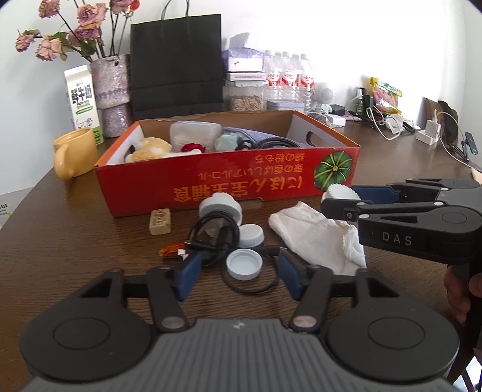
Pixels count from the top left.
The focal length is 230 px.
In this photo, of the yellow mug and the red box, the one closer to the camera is the red box.
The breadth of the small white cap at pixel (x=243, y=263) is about 1.2 inches.
